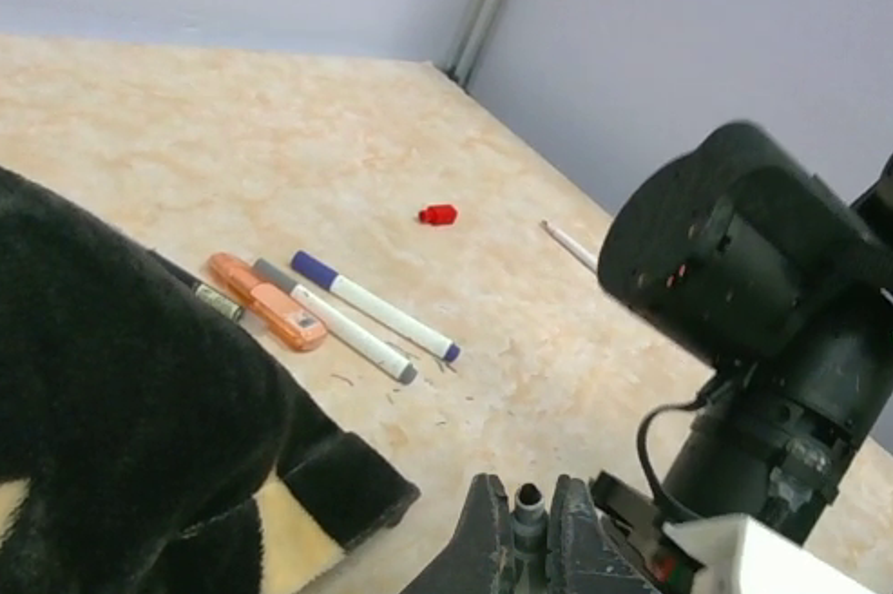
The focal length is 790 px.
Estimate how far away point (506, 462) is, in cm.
47.0
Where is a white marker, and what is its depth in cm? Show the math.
Pixel: (381, 355)
Edges: (256, 263), (416, 379)
Span in the image = √((416 − 256)² + (379 − 263)²) = 198 px
Real span ≈ 12.3 cm
Depth = focal length × real span / span in the image = 790 × 12.3 / 198 = 49.1 cm
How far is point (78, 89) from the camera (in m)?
0.55
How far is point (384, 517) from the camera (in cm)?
35.5
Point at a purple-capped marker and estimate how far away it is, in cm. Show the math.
Pixel: (328, 279)
Edges: (292, 257), (457, 355)
Span in the image = √((457 − 292)² + (355 − 257)²) = 192 px
Real span ≈ 12.5 cm
Depth = focal length × real span / span in the image = 790 × 12.5 / 192 = 51.4 cm
